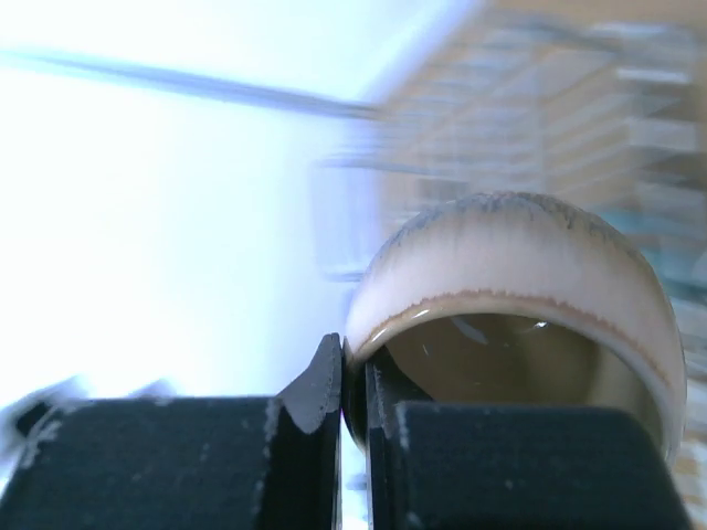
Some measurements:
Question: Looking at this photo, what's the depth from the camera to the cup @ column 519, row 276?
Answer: 3.8 inches

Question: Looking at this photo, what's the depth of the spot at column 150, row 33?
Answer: 29.3 inches

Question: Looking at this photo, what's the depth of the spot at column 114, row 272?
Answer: 31.5 inches

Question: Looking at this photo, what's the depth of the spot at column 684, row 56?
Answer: 15.3 inches

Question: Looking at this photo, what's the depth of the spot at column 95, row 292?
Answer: 31.0 inches

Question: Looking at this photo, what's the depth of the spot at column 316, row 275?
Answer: 38.4 inches

